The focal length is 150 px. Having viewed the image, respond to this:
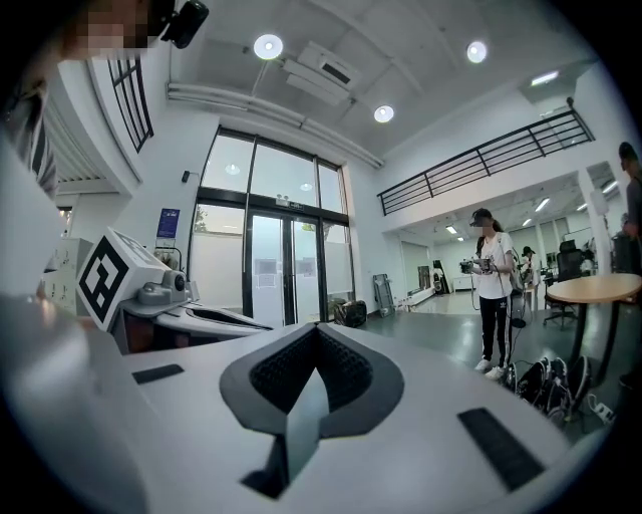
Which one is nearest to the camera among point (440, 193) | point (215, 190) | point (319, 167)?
point (215, 190)

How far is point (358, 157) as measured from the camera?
417.3 centimetres

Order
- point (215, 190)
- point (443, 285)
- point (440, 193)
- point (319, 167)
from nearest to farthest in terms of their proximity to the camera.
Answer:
point (215, 190) < point (440, 193) < point (319, 167) < point (443, 285)

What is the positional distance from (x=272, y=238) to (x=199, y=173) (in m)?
1.845

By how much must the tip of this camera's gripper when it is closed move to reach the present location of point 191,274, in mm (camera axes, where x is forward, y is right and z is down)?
(1951, -2065, 324)

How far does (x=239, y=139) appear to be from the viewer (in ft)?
9.167

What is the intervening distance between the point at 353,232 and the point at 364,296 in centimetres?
168.5

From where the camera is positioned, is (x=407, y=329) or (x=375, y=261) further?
(x=375, y=261)

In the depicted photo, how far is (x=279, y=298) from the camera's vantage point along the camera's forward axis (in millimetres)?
2811

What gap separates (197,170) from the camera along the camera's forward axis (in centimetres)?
206.3

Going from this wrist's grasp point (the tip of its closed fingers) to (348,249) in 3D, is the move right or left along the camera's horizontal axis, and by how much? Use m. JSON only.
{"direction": "right", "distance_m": 0.848}

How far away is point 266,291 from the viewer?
8.873 feet

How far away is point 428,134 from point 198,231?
6.186 m

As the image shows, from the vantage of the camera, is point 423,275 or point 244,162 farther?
point 423,275

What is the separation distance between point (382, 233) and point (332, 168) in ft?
8.254

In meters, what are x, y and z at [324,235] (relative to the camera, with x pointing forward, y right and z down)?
(3.645, 0.177, -0.396)

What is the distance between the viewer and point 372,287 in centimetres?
379.9

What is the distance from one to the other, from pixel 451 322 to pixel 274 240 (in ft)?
13.139

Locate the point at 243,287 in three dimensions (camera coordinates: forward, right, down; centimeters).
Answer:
(248.5, -130.5, 63.5)

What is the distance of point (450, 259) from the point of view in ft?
18.801

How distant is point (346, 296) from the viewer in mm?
3700

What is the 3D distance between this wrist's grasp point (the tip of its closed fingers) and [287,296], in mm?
2978

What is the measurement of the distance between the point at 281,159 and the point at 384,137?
342.5 cm

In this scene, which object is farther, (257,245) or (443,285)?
(443,285)

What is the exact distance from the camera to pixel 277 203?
3.016m

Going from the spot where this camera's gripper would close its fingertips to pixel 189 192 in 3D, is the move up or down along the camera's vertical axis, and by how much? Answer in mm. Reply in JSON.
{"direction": "up", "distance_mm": 1028}

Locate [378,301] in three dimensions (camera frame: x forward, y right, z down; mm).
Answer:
(3706, 1613, 1311)
